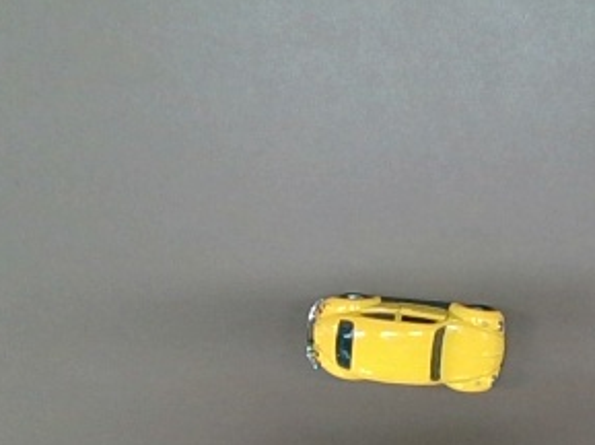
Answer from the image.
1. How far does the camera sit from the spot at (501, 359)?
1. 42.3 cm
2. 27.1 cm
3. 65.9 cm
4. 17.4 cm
1
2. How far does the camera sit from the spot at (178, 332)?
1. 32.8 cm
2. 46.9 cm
2
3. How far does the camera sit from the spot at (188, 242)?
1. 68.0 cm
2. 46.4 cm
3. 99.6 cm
2
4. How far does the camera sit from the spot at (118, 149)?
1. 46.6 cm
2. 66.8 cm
1
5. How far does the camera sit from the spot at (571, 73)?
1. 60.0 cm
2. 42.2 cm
2
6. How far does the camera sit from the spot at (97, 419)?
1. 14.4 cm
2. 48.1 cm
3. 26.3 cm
2
